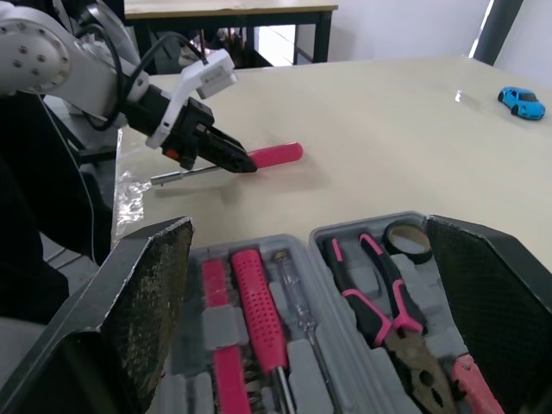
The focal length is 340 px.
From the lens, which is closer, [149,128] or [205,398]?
[205,398]

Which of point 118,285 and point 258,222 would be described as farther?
point 258,222

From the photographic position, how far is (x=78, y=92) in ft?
0.966

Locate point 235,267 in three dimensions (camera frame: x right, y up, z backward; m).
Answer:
(-0.032, -0.047, -0.266)

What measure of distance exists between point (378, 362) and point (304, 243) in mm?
127

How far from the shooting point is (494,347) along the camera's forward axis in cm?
7.0

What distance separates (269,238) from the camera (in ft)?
0.932

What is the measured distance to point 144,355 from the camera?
0.217ft

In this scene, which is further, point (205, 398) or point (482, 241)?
point (205, 398)

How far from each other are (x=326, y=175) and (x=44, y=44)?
29.2 cm

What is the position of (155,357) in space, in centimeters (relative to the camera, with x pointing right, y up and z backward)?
(-2.6, -3.2, -7.1)

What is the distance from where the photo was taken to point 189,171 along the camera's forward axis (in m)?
0.394

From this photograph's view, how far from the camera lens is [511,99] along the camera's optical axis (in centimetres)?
55.7

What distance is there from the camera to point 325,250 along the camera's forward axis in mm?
285

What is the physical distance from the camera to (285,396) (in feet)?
0.637

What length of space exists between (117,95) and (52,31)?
6.5 cm

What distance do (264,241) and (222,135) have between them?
0.483ft

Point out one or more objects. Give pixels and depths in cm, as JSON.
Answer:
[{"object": "case", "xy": [293, 245], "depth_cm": 28.1}]
